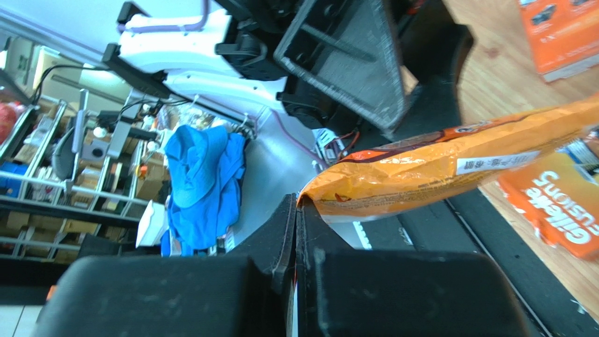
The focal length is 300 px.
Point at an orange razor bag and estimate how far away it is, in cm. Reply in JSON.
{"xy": [435, 169], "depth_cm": 12.0}
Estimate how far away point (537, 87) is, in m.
0.316
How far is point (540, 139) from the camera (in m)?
0.117
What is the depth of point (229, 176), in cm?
76.1
